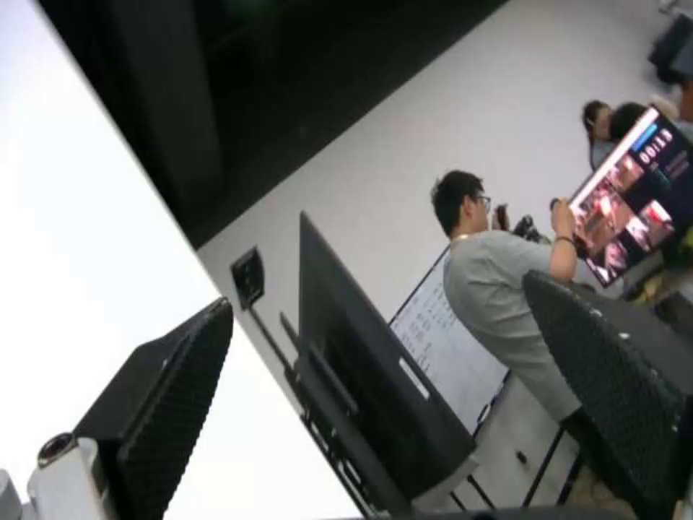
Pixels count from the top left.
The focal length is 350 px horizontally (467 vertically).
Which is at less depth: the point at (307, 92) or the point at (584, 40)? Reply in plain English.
For the point at (307, 92) versus the point at (584, 40), closer to the camera is the point at (307, 92).
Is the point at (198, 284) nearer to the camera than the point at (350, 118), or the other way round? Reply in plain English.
Of the point at (350, 118) and the point at (198, 284), the shallower in depth is the point at (198, 284).
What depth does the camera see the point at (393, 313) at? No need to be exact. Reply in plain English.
From where the picture was taken, the point at (393, 313) is about 2.9 m away.
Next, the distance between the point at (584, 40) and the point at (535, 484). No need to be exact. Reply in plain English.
From the point at (584, 40) to the point at (535, 484) it is 4.6 m.
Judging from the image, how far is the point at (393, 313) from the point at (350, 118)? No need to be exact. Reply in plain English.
The point at (350, 118) lies at a distance from the point at (393, 313) of about 1.7 m.
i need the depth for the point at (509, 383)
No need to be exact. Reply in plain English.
From where the picture was taken, the point at (509, 383) is about 2.8 m away.
